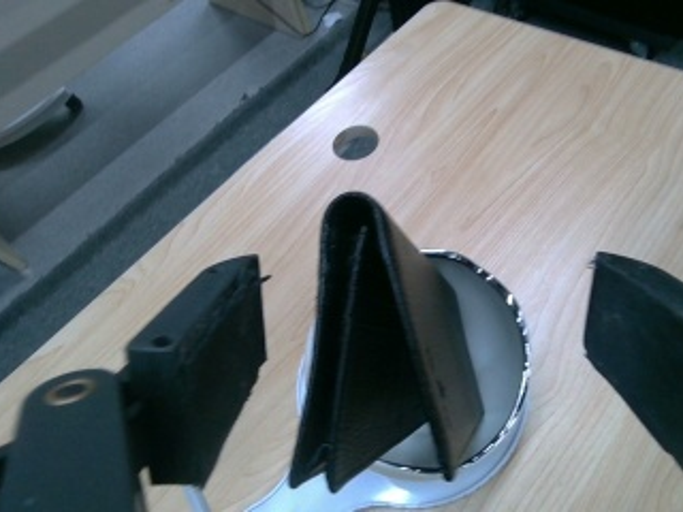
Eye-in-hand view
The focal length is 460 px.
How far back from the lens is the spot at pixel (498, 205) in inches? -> 15.9
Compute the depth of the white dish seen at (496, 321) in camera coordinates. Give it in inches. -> 11.4
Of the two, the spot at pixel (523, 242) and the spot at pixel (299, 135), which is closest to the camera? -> spot at pixel (523, 242)
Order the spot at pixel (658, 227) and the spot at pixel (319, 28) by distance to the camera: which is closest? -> spot at pixel (658, 227)
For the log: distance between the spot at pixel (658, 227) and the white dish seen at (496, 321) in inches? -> 7.2
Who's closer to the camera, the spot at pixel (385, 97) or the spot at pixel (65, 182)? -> spot at pixel (385, 97)
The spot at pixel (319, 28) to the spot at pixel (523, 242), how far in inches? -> 57.9
